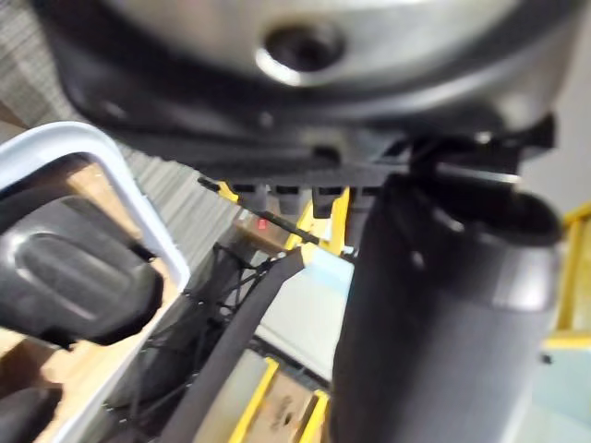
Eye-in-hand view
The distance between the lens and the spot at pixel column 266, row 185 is 8.8 centimeters.
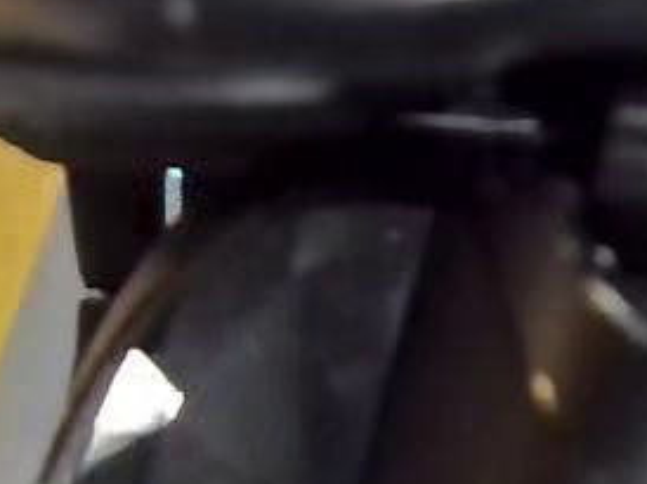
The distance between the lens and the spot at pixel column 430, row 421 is 6.3 centimeters.
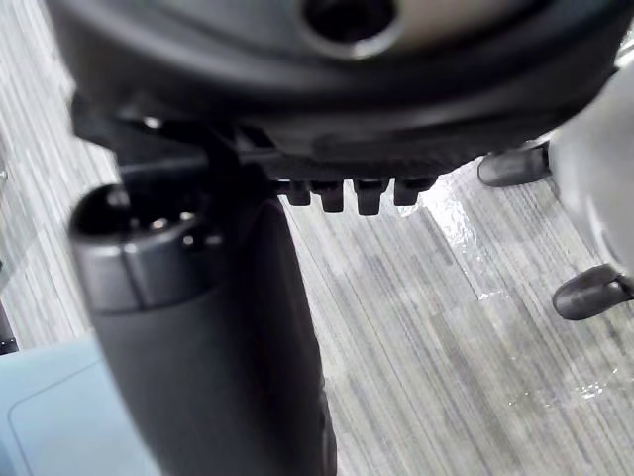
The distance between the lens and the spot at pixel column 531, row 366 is 57.1 centimeters.
